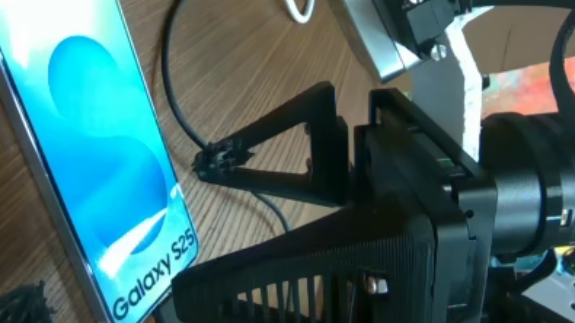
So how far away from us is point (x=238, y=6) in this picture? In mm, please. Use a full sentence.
The range from the camera to point (x=238, y=6) is 348 millimetres.

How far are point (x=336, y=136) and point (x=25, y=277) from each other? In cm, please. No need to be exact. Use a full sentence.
distance from point (x=336, y=136) to point (x=25, y=277) is roughly 15 centimetres

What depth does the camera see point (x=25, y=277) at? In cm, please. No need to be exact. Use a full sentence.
The camera is separated from point (x=25, y=277) by 16 centimetres.

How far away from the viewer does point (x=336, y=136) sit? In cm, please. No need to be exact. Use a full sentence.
The camera is separated from point (x=336, y=136) by 23 centimetres.

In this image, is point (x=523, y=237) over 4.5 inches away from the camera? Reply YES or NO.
YES

